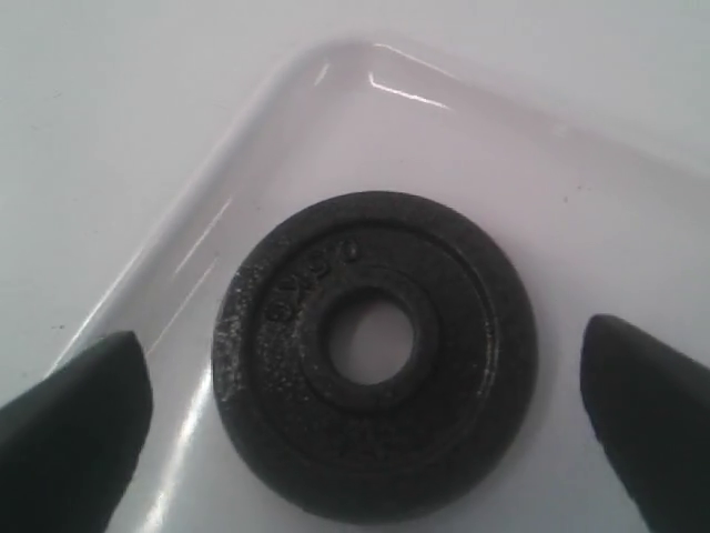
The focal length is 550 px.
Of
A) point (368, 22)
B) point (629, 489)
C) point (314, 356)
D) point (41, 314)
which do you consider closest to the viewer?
point (629, 489)

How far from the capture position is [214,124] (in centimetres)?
20.3

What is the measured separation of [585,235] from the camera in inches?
6.66

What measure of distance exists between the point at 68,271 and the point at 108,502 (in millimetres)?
136

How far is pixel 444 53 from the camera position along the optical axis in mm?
204

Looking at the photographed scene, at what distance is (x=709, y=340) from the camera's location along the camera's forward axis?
15.2cm

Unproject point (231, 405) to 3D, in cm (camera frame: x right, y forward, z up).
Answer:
(-2.1, 9.4, -2.8)

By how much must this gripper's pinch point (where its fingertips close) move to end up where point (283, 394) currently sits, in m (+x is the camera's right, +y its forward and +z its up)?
(-0.019, 0.028, -0.009)

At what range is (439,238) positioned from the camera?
0.158 m

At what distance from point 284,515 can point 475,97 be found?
0.147 metres

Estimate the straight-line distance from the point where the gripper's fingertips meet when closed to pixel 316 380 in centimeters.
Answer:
2.8

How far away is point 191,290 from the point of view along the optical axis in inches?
6.97

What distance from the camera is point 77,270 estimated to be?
185 mm

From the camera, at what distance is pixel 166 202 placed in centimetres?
19.1

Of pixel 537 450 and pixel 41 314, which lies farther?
pixel 41 314

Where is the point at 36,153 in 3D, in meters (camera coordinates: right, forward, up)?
(-0.119, 0.207, 0.033)

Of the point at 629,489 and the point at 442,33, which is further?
the point at 442,33

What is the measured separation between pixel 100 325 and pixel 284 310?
64 mm

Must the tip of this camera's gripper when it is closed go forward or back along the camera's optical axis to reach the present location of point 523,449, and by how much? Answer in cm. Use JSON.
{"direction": "back", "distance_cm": 4.5}

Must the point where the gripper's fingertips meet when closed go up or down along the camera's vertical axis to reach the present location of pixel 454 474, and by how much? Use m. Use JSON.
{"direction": "down", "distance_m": 0.025}

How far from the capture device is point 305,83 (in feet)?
0.676

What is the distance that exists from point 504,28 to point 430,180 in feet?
0.232

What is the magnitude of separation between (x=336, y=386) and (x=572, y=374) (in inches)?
2.60

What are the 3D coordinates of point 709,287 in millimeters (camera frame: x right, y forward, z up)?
(102, 158, -13)

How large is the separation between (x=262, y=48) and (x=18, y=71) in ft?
0.335

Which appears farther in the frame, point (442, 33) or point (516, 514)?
point (442, 33)

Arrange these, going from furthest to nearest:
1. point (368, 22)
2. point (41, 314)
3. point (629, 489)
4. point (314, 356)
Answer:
point (368, 22), point (41, 314), point (314, 356), point (629, 489)
